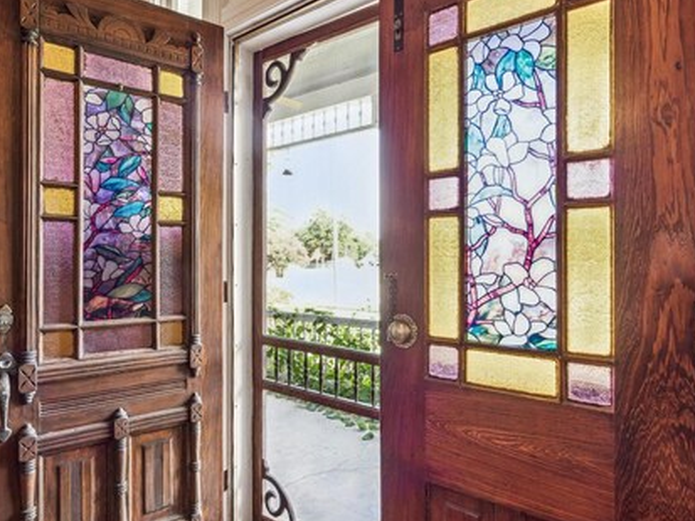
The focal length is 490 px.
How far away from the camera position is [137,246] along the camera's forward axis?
1.85 metres

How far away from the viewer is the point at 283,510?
2.15 m

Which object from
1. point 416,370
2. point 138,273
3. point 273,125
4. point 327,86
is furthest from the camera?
point 327,86

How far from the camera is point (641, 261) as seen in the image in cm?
111

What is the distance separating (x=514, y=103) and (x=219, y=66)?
51.0 inches

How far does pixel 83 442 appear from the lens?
1709mm

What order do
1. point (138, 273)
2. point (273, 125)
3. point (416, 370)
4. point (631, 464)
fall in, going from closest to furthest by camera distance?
point (631, 464), point (416, 370), point (138, 273), point (273, 125)

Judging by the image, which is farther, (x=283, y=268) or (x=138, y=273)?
(x=283, y=268)

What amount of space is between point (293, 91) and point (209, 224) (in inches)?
49.0

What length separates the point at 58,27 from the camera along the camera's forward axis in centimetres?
165

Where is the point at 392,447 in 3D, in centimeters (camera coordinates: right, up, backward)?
(14, -58, -153)

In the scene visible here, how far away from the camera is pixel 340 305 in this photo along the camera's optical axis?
11.2 ft

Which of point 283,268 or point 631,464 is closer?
point 631,464

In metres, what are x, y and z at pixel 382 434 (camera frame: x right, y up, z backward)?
(0.11, -0.55, -1.56)

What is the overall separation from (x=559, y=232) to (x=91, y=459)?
172 centimetres

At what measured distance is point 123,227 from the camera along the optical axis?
1.82 metres

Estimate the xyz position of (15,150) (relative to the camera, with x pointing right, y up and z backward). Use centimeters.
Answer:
(-107, 36, -156)

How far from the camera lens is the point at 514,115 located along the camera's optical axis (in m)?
1.31

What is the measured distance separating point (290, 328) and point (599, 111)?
1.67 meters

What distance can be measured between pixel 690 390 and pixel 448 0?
1.16 meters

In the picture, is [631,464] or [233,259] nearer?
[631,464]

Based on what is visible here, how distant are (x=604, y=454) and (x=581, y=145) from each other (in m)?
0.73

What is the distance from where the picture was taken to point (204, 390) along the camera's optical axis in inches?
79.8
